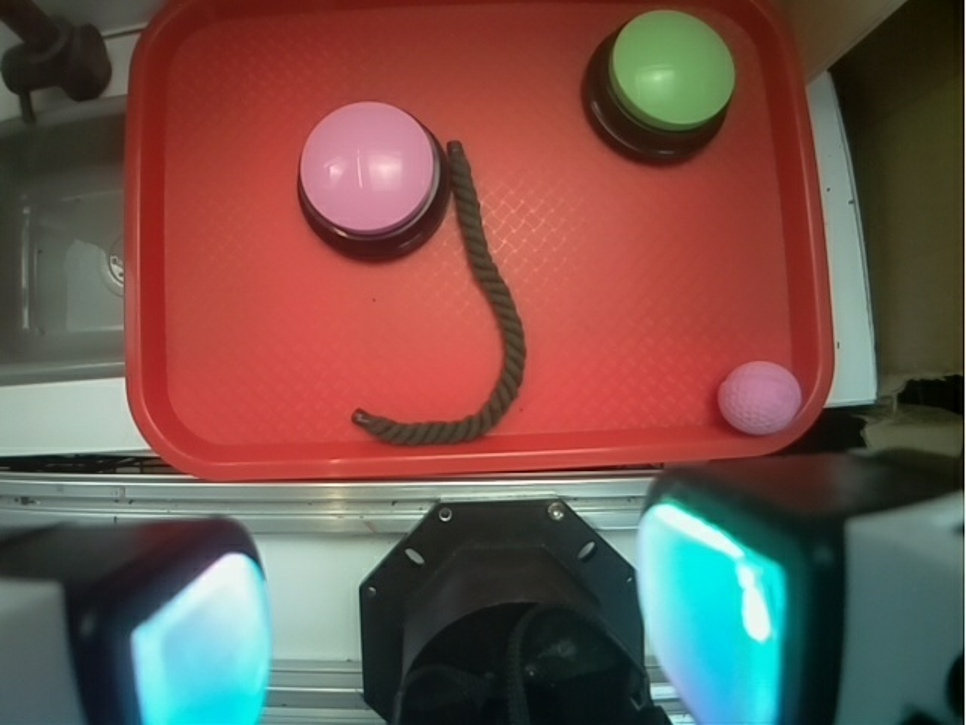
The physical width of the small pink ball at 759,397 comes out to 4 centimetres.
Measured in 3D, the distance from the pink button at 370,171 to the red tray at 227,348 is 13 centimetres.
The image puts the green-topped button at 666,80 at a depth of 26 centimetres.
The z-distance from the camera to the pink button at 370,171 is 26 centimetres.
